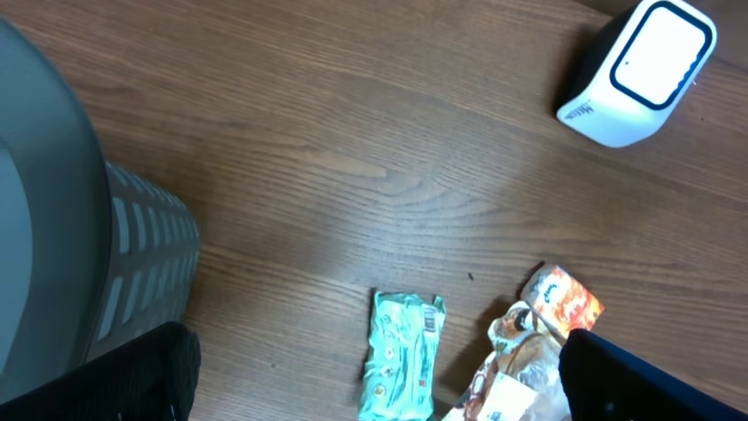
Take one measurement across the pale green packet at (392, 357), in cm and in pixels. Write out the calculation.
Actual size ~ 6.4 cm
Edges: (368, 354), (434, 363)
Size in pixels = sqrt((434 - 368)**2 + (363 - 354)**2) = 67 px
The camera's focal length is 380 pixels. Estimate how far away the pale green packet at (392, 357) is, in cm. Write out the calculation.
Distance = focal length * actual size / size in pixels = 380 * 6.4 / 67 = 36.3 cm
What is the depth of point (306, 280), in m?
0.380
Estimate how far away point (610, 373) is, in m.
0.077
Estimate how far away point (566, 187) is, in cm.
42.7
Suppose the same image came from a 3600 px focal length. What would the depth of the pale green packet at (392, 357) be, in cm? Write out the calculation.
Distance = focal length * actual size / size in pixels = 3600 * 6.4 / 67 = 343.9 cm
